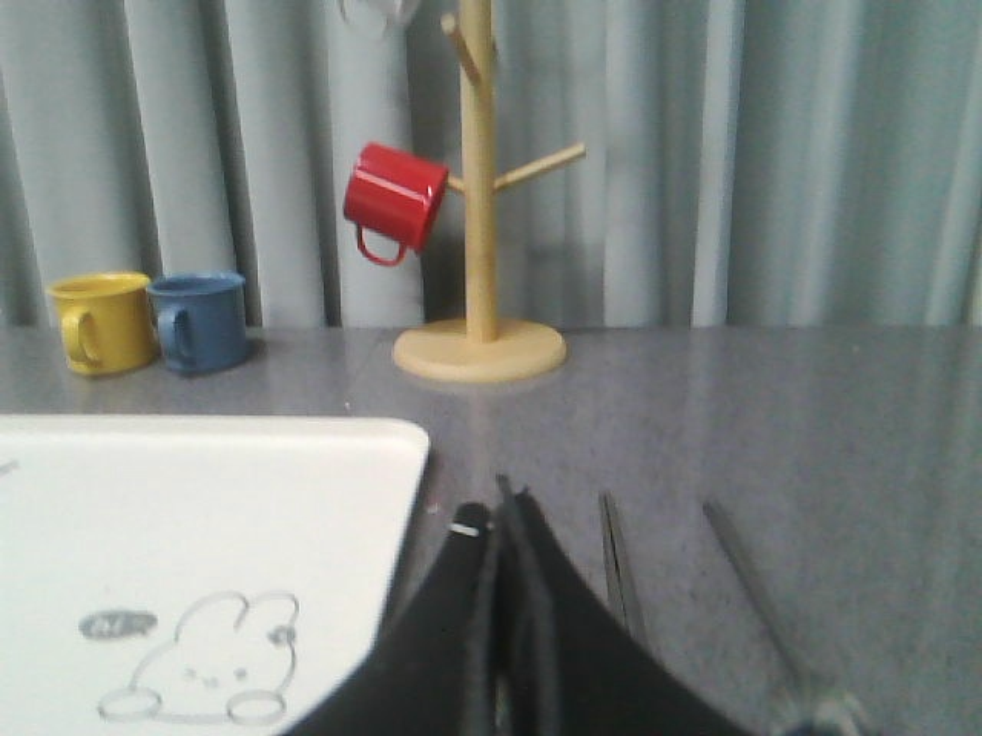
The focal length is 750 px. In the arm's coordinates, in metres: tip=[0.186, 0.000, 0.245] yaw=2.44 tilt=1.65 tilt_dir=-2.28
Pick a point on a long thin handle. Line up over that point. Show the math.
Long thin handle: pixel (748, 574)
Spot straight below the gripper: below the image
Gap right in the image ≈ 0.108 m
Gap up in the image ≈ 0.200 m
Image right, in the arm's axes = (cos(yaw), sin(yaw)) = (cos(2.44), sin(2.44)) = (-0.764, 0.645)
Image up, in the arm's axes = (-sin(yaw), cos(yaw)) = (-0.645, -0.764)
Move = gap right × image right + gap up × image up = 0.108 × (-0.764, 0.645) + 0.200 × (-0.645, -0.764) = (-0.212, -0.083) m
Goal = tip + move = (0.186, 0.000) + (-0.212, -0.083) = (-0.026, -0.083) m
Length of the move = √((-0.212)² + (-0.083)²) = 0.228 m
Lined up to begin with (within 0.02 m)? 0.228 ≥ 0.02, so no
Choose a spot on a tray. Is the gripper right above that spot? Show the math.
Tray: pixel (198, 522)
Spot straight below the gripper: below the image
Gap right in the image ≈ -0.157 m
Gap up in the image ≈ 0.245 m
Image right, in the arm's axes = (cos(yaw), sin(yaw)) = (cos(2.44), sin(2.44)) = (-0.764, 0.645)
Image up, in the arm's axes = (-sin(yaw), cos(yaw)) = (-0.645, -0.764)
Move = gap right × image right + gap up × image up = -0.157 × (-0.764, 0.645) + 0.245 × (-0.645, -0.764) = (-0.038, -0.288) m
Goal = tip + move = (0.186, 0.000) + (-0.038, -0.288) = (0.148, -0.288) m
Length of the move = √((-0.038)² + (-0.288)²) = 0.290 m
Lined up (within 0.02 m)? 0.290 ≥ 0.02, so no
